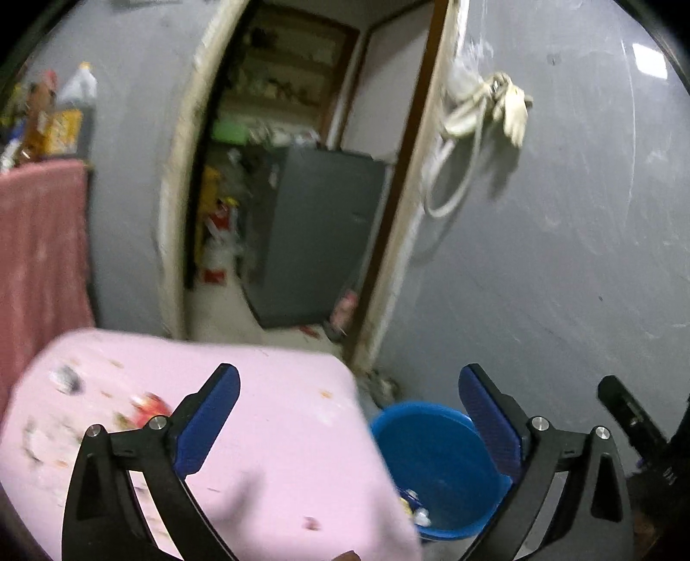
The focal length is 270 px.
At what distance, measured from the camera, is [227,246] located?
146.7 centimetres

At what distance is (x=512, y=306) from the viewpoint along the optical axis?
2.080 feet

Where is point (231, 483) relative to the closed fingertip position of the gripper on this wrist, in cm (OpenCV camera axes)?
(-10.0, 13.2, 3.9)

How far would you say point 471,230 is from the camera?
0.757 m

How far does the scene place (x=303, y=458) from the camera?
8.44 inches

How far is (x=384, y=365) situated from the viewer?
1095mm

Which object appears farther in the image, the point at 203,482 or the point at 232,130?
the point at 232,130

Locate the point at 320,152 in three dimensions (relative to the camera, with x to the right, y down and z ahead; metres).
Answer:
(-0.107, -0.546, 0.945)

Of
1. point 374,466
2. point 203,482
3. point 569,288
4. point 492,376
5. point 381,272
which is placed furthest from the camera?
point 381,272

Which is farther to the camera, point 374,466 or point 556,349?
point 556,349

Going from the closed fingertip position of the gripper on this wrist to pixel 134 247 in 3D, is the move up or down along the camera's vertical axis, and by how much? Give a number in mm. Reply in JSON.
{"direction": "up", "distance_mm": 141}

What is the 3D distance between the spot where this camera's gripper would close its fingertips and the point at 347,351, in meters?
1.032

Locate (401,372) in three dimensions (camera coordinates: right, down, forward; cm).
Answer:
(22.0, 33.1, 103.3)

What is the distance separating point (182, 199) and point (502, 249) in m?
0.869

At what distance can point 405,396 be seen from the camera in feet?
3.293

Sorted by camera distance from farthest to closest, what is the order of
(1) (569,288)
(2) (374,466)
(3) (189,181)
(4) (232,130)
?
(4) (232,130), (3) (189,181), (1) (569,288), (2) (374,466)

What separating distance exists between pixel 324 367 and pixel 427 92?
35.81 inches

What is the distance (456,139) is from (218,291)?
1.406m

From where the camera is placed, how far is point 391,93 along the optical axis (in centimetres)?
112.3

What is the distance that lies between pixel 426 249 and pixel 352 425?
2.461ft

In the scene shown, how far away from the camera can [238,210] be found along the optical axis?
1.477 meters

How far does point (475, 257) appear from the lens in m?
0.750

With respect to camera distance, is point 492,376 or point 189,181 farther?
point 492,376

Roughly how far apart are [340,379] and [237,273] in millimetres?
1438

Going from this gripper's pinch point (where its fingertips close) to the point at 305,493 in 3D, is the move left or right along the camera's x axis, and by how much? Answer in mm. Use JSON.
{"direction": "left", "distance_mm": 36}

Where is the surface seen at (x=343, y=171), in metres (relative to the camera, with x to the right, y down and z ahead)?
(-0.017, -0.499, 1.038)

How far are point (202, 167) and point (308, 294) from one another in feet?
2.984
